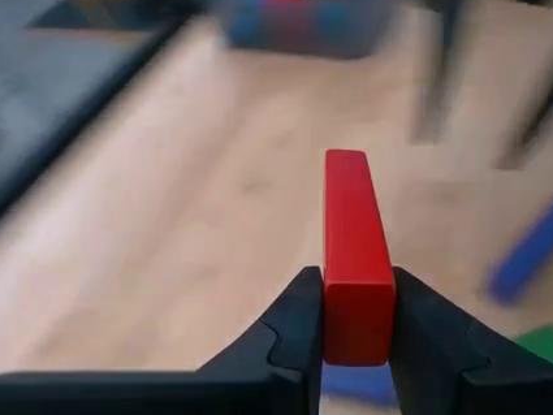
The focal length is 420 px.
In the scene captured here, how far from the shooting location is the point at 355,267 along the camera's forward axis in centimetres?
9.0

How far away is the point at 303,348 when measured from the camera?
0.065 m

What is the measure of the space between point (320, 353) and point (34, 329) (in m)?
0.276

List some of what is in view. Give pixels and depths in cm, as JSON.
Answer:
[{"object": "red bar", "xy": [355, 254], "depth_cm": 9.4}]

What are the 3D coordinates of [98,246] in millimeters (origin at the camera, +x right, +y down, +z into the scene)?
(-132, 29, 324)

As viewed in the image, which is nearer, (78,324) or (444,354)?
(444,354)

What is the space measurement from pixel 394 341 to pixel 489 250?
190 mm

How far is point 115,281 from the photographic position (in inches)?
11.76

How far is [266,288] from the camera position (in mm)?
266

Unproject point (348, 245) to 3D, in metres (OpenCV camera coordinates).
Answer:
(0.017, 0.009, 0.097)

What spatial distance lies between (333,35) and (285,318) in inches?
14.71

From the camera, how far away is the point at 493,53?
14.29 inches

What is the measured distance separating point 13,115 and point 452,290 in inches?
100.52

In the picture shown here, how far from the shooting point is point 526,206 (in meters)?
0.257

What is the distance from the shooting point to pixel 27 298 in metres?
0.307

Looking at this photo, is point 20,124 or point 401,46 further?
point 20,124

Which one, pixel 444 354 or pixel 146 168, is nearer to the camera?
pixel 444 354

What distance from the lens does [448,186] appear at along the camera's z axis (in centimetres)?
28.2
